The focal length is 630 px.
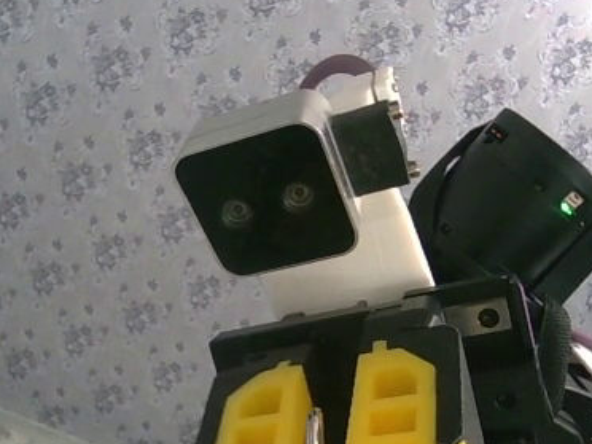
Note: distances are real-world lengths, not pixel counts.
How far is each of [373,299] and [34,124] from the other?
57.3 cm

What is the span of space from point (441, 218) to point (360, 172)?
3.69 inches

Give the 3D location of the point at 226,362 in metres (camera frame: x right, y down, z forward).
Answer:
(-0.021, 0.042, 0.186)

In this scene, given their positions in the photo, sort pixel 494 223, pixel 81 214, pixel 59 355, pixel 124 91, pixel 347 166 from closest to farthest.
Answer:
pixel 347 166 < pixel 494 223 < pixel 124 91 < pixel 81 214 < pixel 59 355

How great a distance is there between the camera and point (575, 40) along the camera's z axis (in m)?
0.598

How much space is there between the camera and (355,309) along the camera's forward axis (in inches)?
7.12

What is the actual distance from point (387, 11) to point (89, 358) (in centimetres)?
52.6

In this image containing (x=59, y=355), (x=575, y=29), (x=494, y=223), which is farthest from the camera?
(x=59, y=355)

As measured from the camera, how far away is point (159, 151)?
66.4 centimetres

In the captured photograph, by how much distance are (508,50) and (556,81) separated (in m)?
0.058

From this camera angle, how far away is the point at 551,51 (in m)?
0.603

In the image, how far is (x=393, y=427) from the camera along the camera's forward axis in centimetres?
13.7

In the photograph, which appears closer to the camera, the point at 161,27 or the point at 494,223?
the point at 494,223

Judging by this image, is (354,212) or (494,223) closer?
(354,212)

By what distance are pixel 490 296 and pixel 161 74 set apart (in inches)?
20.57

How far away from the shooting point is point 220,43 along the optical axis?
2.040ft

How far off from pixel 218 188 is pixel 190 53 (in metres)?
0.492

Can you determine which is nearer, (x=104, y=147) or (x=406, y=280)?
(x=406, y=280)

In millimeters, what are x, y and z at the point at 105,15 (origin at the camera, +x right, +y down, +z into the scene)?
(-185, -201, 619)

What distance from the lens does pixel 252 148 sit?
0.161 m

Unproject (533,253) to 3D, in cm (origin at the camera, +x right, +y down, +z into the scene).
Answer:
(9.2, 1.2, 24.0)

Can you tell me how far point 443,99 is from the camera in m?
0.626

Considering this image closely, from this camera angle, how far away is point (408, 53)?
612mm
